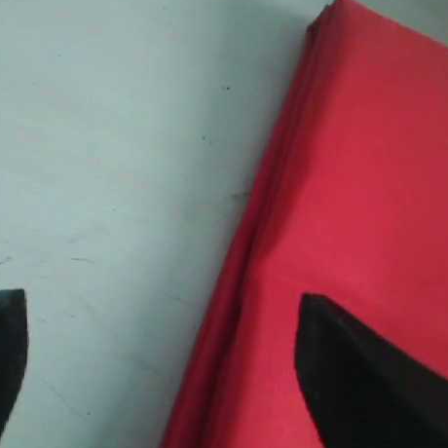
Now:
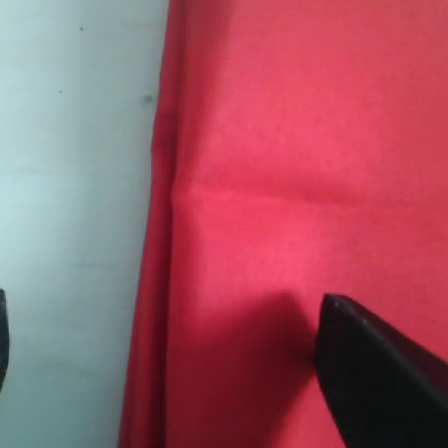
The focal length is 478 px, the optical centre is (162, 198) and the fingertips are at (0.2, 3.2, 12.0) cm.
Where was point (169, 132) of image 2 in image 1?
[252, 225]
